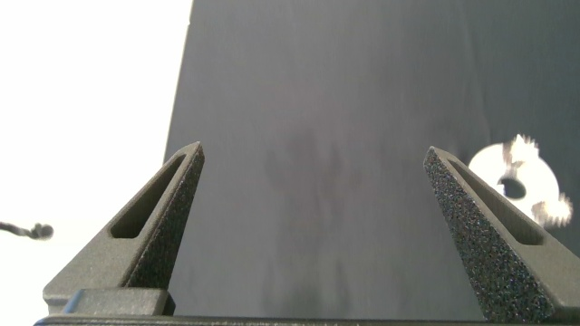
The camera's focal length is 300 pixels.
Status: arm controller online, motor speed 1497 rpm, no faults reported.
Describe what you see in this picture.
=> Two dark, speckled gripper fingers are open above a dark grey surface, with a white round object with a hole in it on the right and a bright white area on the left.
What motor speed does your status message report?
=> 1497 rpm
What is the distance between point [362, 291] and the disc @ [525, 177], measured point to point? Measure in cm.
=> That's roughly 34.0 cm.
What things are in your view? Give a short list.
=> Two gripper fingers, a dark surface, a white round object with a hole, a bright white area
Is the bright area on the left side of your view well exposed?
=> No, it is overexposed and looks almost pure white.
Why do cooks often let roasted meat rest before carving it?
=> Resting helps the meat hold on to more of its juices when it is cut.
